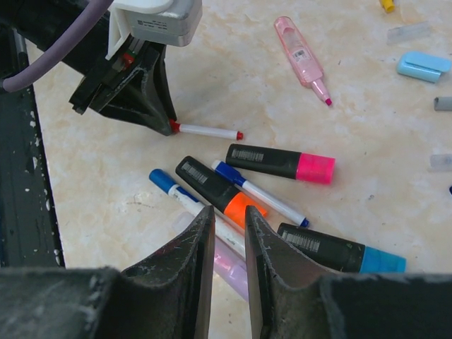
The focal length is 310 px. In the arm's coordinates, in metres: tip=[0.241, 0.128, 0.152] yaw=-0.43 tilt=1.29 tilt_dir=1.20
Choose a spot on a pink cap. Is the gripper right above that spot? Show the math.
Pink cap: at (316, 165)
Spot straight below the gripper: (261, 256)
Offset right in the image ≈ 0.055 m
Offset up in the image ≈ 0.077 m
Image right, in the arm's axes = (cos(yaw), sin(yaw)) = (cos(-0.43), sin(-0.43)) = (0.909, -0.417)
Image up, in the arm's axes = (-sin(yaw), cos(yaw)) = (0.417, 0.909)
Move = offset right × image right + offset up × image up = 0.055 × (0.909, -0.417) + 0.077 × (0.417, 0.909) = (0.082, 0.047) m
Goal = tip + move = (0.241, 0.128) + (0.082, 0.047) = (0.323, 0.175) m
Distance to move = √(0.082² + 0.047²) = 0.095 m
Lined up (within 0.02 m)? 0.095 ≥ 0.02, so no
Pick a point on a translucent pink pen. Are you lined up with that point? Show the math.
Translucent pink pen: at (307, 68)
Spot straight below the gripper: (261, 256)
Offset right in the image ≈ 0.057 m
Offset up in the image ≈ 0.192 m
Image right, in the arm's axes = (cos(yaw), sin(yaw)) = (cos(-0.43), sin(-0.43)) = (0.909, -0.417)
Image up, in the arm's axes = (-sin(yaw), cos(yaw)) = (0.417, 0.909)
Move = offset right × image right + offset up × image up = 0.057 × (0.909, -0.417) + 0.192 × (0.417, 0.909) = (0.132, 0.151) m
Goal = tip + move = (0.241, 0.128) + (0.132, 0.151) = (0.373, 0.279) m
Distance to move = √(0.132² + 0.151²) = 0.201 m
Lined up (within 0.02 m)? 0.201 ≥ 0.02, so no
